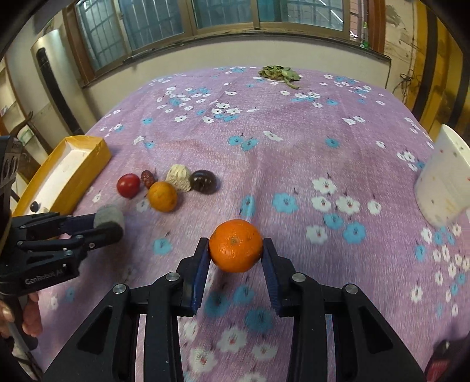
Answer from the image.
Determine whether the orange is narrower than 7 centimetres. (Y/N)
Y

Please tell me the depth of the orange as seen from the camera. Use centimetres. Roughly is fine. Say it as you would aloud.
Ten centimetres

